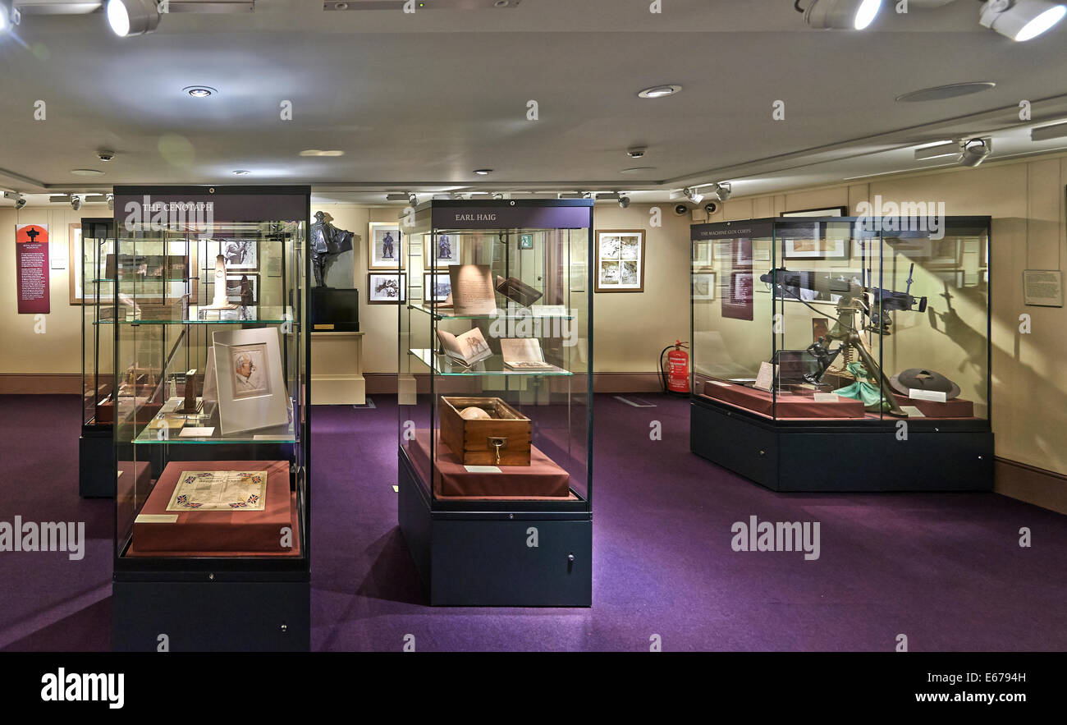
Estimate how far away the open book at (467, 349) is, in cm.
349.6
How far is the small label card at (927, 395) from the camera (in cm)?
576.2
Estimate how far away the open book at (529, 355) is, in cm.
352.0
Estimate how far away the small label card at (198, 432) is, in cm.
267.2
